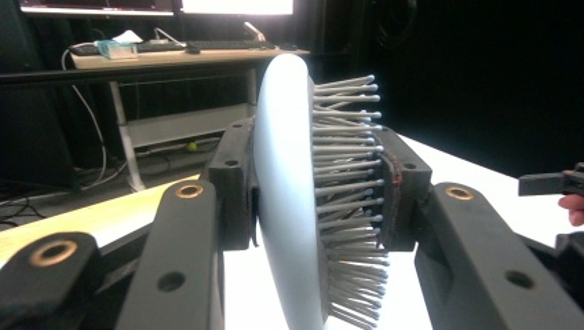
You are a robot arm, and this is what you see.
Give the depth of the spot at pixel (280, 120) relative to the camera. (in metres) 0.084 metres
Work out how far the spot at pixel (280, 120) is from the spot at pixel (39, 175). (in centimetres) 172.7 centimetres
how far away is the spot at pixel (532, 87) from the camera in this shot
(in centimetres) 102.9 centimetres
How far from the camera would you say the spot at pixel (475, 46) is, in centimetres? 115.1 centimetres
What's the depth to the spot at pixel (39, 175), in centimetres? 135.6 centimetres
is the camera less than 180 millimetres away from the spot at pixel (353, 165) yes
